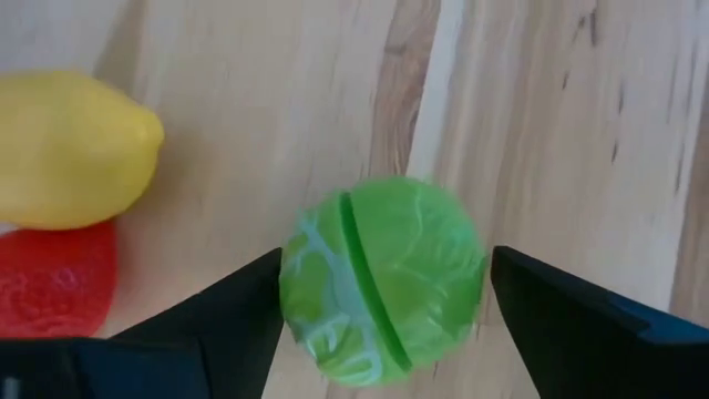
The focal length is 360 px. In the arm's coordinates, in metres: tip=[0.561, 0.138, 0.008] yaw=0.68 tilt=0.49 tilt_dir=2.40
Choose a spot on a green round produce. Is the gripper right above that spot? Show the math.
Green round produce: pixel (381, 276)
Going straight down, the gripper lands at: (396, 261)
Error right in the image: about -0.003 m
Error up in the image: about -0.002 m
Image right, in the arm's axes = (cos(yaw), sin(yaw)) = (cos(0.68), sin(0.68)) = (0.778, 0.629)
Image up, in the arm's axes = (-sin(yaw), cos(yaw)) = (-0.629, 0.778)
Move = error right * image right + error up * image up = -0.003 * (0.778, 0.629) + (-0.002) * (-0.629, 0.778) = (-0.001, -0.003) m
Target = tip + move = (0.561, 0.138) + (-0.001, -0.003) = (0.560, 0.135) m
Length of the move = sqrt((-0.001)^2 + (-0.003)^2) = 0.003 m
Lined up (within 0.02 m)? 0.003 < 0.02, so yes
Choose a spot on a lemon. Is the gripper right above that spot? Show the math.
Lemon: pixel (68, 150)
Going straight down, the gripper lands at: (396, 261)
Error right in the image: about -0.079 m
Error up in the image: about 0.028 m
Image right, in the arm's axes = (cos(yaw), sin(yaw)) = (cos(0.68), sin(0.68)) = (0.778, 0.629)
Image up, in the arm's axes = (-sin(yaw), cos(yaw)) = (-0.629, 0.778)
Move = error right * image right + error up * image up = -0.079 * (0.778, 0.629) + 0.028 * (-0.629, 0.778) = (-0.079, -0.028) m
Target = tip + move = (0.561, 0.138) + (-0.079, -0.028) = (0.482, 0.110) m
Length of the move = sqrt((-0.079)^2 + (-0.028)^2) = 0.084 m
Lined up (within 0.02 m)? 0.084 >= 0.02, so no
